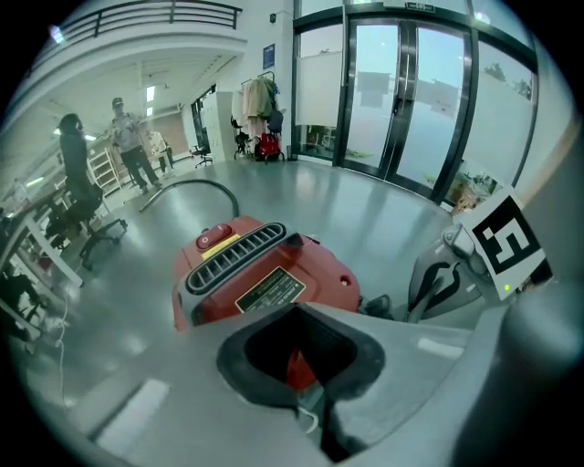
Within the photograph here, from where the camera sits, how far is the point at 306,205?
1085mm

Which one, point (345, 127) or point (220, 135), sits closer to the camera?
point (345, 127)

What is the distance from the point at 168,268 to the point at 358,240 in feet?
3.700

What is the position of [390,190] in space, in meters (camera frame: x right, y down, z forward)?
(1.161, -0.537, 1.425)

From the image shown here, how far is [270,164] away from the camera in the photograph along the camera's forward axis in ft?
6.723

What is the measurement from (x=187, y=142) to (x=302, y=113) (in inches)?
256.19

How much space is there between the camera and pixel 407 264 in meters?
0.636

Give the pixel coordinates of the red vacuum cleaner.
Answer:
(264, 275)

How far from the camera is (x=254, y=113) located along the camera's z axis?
1567 mm

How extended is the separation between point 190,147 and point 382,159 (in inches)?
302.43

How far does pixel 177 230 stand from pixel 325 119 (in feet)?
7.866

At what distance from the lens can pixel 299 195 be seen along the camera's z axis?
4.001ft

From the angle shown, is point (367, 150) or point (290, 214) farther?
point (367, 150)

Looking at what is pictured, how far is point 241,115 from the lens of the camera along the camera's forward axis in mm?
1789

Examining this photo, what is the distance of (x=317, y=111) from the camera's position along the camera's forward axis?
5.686 ft

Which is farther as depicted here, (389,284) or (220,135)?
(220,135)

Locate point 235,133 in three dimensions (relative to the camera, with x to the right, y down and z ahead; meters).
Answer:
(-1.242, -2.162, 2.424)

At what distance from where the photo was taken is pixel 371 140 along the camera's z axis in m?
1.510
